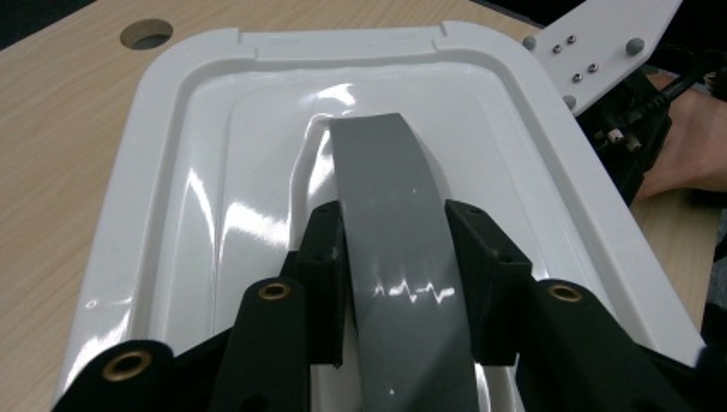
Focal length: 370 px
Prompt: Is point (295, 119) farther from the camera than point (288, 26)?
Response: no

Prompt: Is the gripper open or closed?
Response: The gripper is partly open, with its black fingers on either side of a grey object.

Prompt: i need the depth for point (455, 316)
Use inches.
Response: 3.3 inches

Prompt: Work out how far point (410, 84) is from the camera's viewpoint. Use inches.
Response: 7.6 inches

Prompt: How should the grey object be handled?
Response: Grip it gently but firmly by its two sides, since its glossy surface may be slippery.

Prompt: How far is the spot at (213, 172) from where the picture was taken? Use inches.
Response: 6.3 inches

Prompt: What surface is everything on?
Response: Things are resting on a light wood-grain table.

